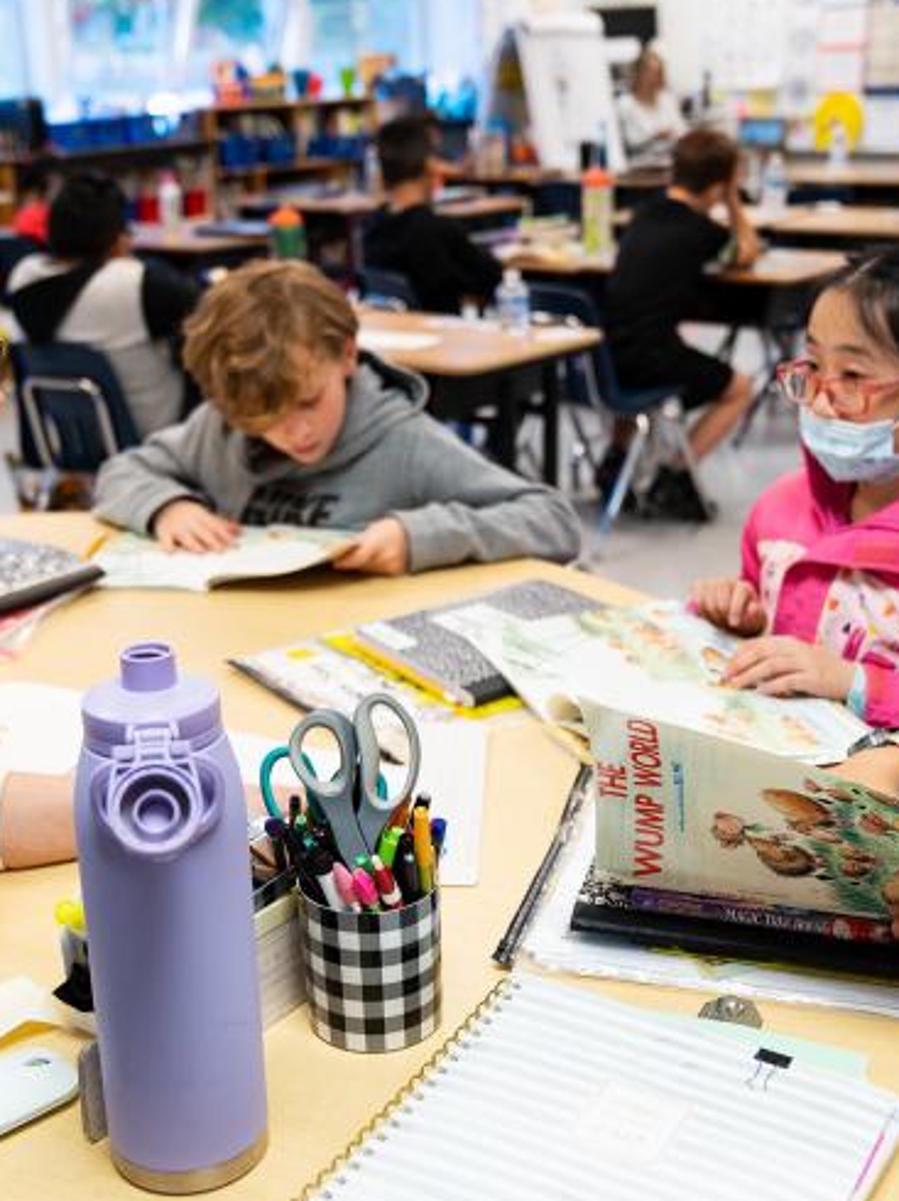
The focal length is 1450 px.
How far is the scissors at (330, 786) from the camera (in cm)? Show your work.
Edges: (269, 813), (410, 710)
Actual span across the line of sight: about 12.0 cm
Apparent span = sqrt((410 - 269)^2 + (813 - 710)^2) = 175 px
Depth = focal length * actual span / apparent span = 1450 * 12.0 / 175 = 99.4 cm
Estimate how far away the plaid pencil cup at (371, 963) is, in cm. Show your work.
Edges: (371, 909), (371, 1055)
Actual span across the line of sight: about 10.2 cm
Apparent span = 1055 - 909 = 146 px
Depth = focal length * actual span / apparent span = 1450 * 10.2 / 146 = 101.3 cm
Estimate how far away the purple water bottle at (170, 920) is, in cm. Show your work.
Edges: (149, 643), (187, 1192)
Actual span across the line of sight: about 32.0 cm
Apparent span = sqrt((187 - 149)^2 + (1192 - 643)^2) = 550 px
Depth = focal length * actual span / apparent span = 1450 * 32.0 / 550 = 84.4 cm
